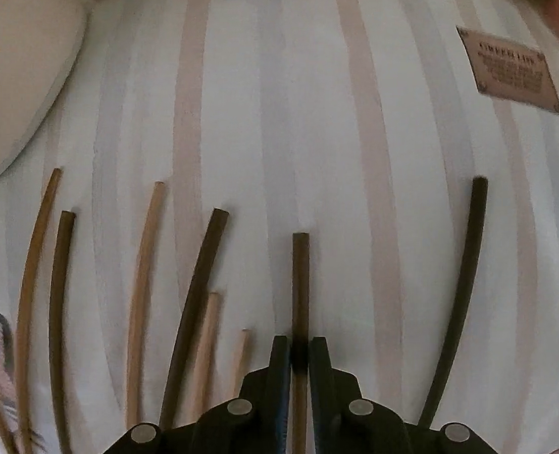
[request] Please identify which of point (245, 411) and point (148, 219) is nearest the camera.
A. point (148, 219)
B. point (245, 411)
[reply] B.
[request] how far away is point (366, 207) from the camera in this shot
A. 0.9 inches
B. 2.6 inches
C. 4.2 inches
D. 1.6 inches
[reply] C.
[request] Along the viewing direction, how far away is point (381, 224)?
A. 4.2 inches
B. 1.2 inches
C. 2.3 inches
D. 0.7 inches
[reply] A.
